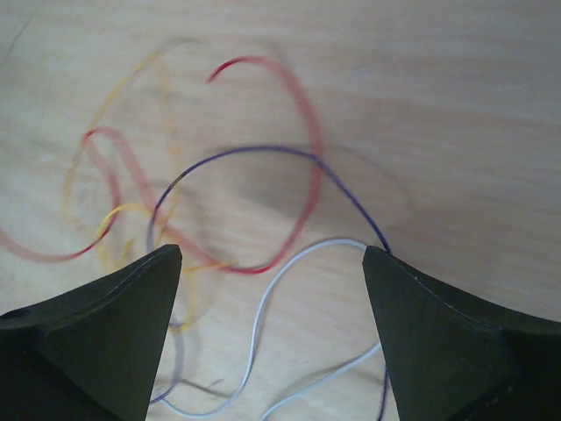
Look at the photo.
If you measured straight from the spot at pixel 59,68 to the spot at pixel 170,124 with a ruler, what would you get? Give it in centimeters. 10.0 cm or so.
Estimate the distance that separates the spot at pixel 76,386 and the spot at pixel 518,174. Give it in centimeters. Close to 15.5 cm.
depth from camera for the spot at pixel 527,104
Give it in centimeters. The depth is 12.7 cm.
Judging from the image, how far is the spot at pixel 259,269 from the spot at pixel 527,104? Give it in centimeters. Estimated: 13.4 cm.
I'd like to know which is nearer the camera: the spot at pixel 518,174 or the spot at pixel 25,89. The spot at pixel 518,174 is the nearer one.
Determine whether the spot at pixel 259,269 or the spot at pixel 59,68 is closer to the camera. The spot at pixel 259,269 is nearer.
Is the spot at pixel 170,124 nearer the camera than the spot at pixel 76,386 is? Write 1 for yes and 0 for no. 0
